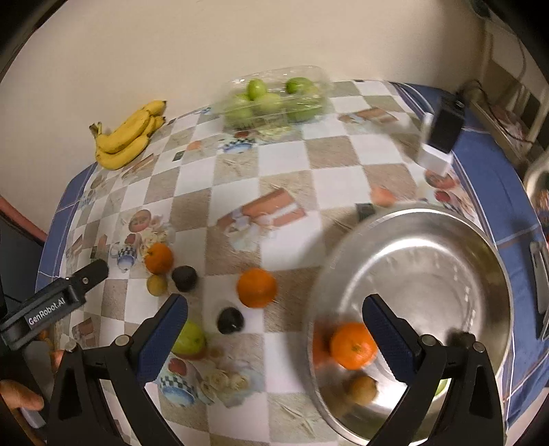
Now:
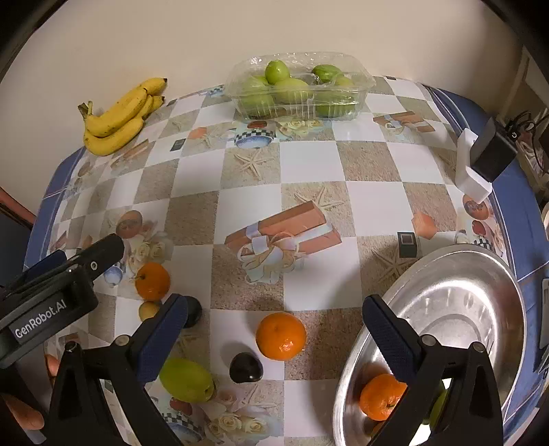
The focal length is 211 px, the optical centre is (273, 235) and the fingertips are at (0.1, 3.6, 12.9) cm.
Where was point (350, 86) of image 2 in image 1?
[313, 94]
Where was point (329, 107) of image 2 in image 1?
[298, 113]
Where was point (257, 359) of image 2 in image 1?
[240, 312]
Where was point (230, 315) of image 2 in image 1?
[219, 279]
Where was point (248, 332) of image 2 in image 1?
[234, 292]
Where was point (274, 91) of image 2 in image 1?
[252, 105]
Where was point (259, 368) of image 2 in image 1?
[241, 320]
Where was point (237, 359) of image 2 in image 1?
[224, 312]
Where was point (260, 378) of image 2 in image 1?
[242, 329]
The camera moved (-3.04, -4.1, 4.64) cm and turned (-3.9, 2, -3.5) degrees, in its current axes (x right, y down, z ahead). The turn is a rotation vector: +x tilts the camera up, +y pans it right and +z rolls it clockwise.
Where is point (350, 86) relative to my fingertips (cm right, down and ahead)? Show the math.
Match in image 1: (313, 94)
Lens distortion: too large to triangulate
Estimated depth ≈ 18.5 cm
Right of the camera ≈ 8.8 cm
Down from the camera ≈ -17.1 cm
Offset = (right, down, depth) - fingertips = (8.8, -17.1, 18.5) - (0.1, 3.6, 12.9) = (8.7, -20.7, 5.6) cm
Is that point where the fingertips would close? no
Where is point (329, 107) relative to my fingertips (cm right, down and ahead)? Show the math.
Match in image 1: (298, 113)
Lens distortion: too large to triangulate
Estimated depth ≈ 21.7 cm
Right of the camera ≈ 6.8 cm
Down from the camera ≈ -15.7 cm
Offset = (right, down, depth) - fingertips = (6.8, -15.7, 21.7) - (0.1, 3.6, 12.9) = (6.7, -19.3, 8.8) cm
Is that point where the fingertips would close? no
